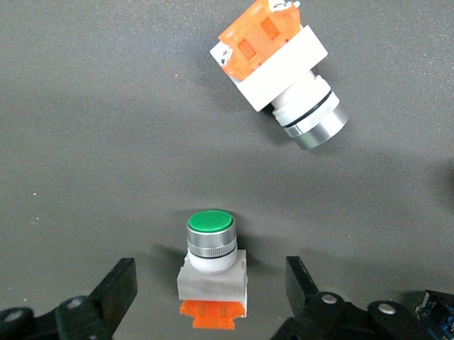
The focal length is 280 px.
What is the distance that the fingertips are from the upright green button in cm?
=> About 2.2 cm
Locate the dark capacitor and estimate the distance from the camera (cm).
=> Not found
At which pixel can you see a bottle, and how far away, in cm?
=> Bottle not found
